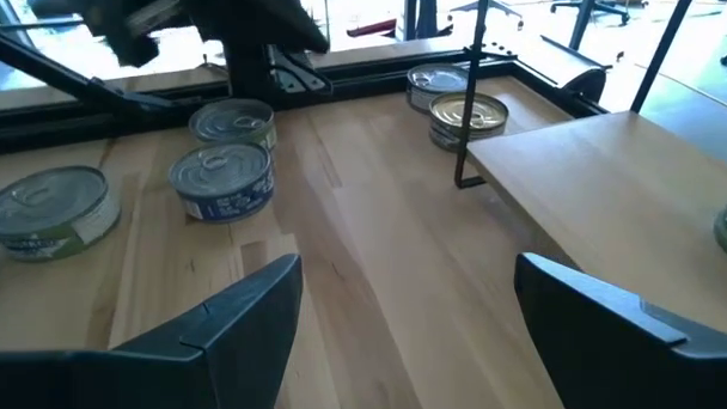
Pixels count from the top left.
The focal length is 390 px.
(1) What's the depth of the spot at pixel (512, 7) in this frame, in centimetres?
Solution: 328.4 centimetres
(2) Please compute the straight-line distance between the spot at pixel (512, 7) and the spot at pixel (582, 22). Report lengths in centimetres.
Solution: 66.3 centimetres
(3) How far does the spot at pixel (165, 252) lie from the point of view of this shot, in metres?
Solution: 0.314 metres
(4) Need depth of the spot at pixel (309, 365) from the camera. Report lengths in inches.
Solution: 9.5 inches
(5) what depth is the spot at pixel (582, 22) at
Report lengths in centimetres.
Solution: 283.8 centimetres
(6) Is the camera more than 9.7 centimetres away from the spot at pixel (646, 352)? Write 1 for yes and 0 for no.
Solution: 0
